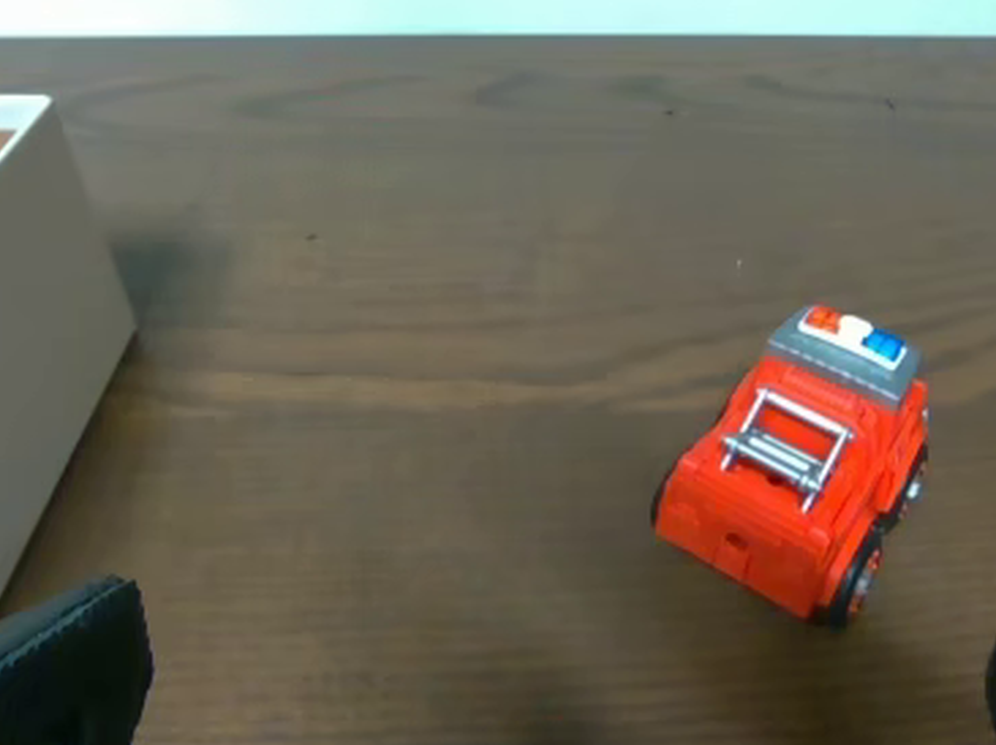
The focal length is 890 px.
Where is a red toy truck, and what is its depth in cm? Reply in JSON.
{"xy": [790, 488], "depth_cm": 23.4}
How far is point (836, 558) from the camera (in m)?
0.235
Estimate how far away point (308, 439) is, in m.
0.315
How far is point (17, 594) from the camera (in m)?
0.267
